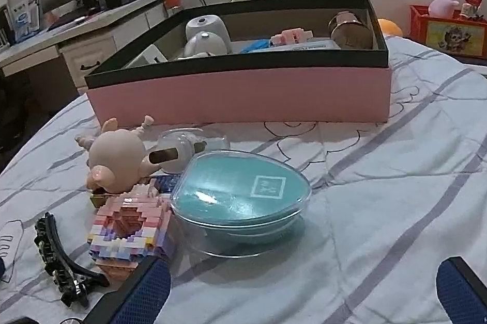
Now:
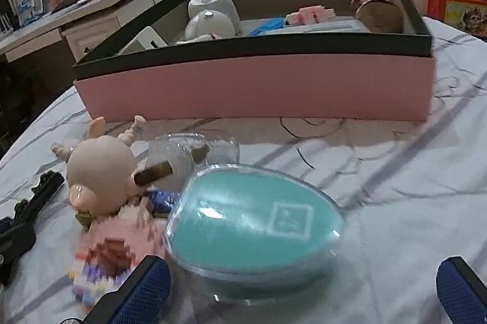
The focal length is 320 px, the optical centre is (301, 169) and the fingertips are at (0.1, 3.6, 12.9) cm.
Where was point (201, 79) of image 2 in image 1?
[198, 89]
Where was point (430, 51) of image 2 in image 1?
[388, 63]
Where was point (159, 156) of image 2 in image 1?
[168, 143]
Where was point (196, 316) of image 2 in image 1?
[192, 268]
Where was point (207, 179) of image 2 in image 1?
[205, 160]
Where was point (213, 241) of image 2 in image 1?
[208, 202]
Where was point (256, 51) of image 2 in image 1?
[244, 65]
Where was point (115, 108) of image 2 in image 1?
[121, 115]
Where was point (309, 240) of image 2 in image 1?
[282, 199]
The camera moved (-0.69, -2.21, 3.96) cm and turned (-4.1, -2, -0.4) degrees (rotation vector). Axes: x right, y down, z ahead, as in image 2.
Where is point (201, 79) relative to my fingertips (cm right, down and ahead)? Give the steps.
Same point in image 1: (198, 89)
Lens distortion: small
Corrected for the turn = (198, 89) rotated by (4.1, 2, 0.4) degrees = (209, 64)
Parallax in y = 64 - 79 = -15 px
Pixels from centre = 64 - 169 = -105 px
Depth = (focal length · move down - pixels from centre · move ahead) / parallax = (320 · (-2.21) - (-105) · 3.96) / (-15) = (-707.2 - (-415.8)) / (-15) = -291.4 / (-15) = 19.4 cm
Right of the camera ≈ -6.4 cm
Down from the camera ≈ -5.8 cm
From the fingertips = (right, down, depth) - fingertips = (-6.4, -5.8, 19.4) - (0.1, 3.6, 12.9) = (-6.5, -9.4, 6.5) cm
Between the fingers? no
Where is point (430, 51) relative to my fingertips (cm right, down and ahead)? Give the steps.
Same point in image 1: (388, 63)
Lens distortion: too large to triangulate
Estimated depth ≈ 16.8 cm
Right of the camera ≈ 7.6 cm
Down from the camera ≈ -7.0 cm
From the fingertips = (right, down, depth) - fingertips = (7.6, -7.0, 16.8) - (0.1, 3.6, 12.9) = (7.5, -10.6, 3.9) cm
Between the fingers? no
